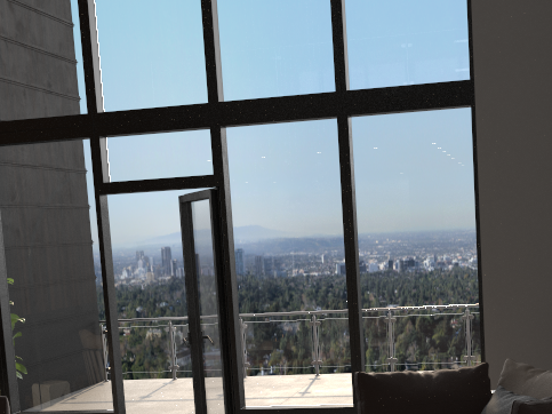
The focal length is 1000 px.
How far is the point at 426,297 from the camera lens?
6524mm

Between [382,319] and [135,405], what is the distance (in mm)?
4291

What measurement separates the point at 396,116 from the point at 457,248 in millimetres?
943

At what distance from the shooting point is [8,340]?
7.22m

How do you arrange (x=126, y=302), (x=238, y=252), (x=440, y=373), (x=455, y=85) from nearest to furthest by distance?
1. (x=440, y=373)
2. (x=455, y=85)
3. (x=238, y=252)
4. (x=126, y=302)

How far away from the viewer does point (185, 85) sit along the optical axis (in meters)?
6.95

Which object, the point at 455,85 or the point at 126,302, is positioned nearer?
the point at 455,85

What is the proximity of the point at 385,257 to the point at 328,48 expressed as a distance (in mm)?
1401

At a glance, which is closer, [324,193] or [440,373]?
[440,373]

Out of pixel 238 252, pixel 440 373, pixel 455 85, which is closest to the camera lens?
pixel 440 373

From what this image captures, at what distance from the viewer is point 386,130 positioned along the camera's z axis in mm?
6607

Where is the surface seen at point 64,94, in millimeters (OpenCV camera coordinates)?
(-1447, -754, 7172)

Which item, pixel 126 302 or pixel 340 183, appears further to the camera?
pixel 126 302

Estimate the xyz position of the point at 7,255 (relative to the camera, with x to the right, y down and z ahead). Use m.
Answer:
(-1.91, 0.36, 7.28)

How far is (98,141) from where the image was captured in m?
6.99

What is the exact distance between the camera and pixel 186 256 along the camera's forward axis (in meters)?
7.59

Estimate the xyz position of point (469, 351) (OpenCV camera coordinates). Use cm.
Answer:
(127, 94, 645)

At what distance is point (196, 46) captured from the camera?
22.8ft

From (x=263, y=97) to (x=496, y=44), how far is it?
1.57 m

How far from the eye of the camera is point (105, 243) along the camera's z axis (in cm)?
702

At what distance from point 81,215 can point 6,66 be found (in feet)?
3.76

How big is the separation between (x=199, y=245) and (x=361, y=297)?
1.38m

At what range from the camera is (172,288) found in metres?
25.3
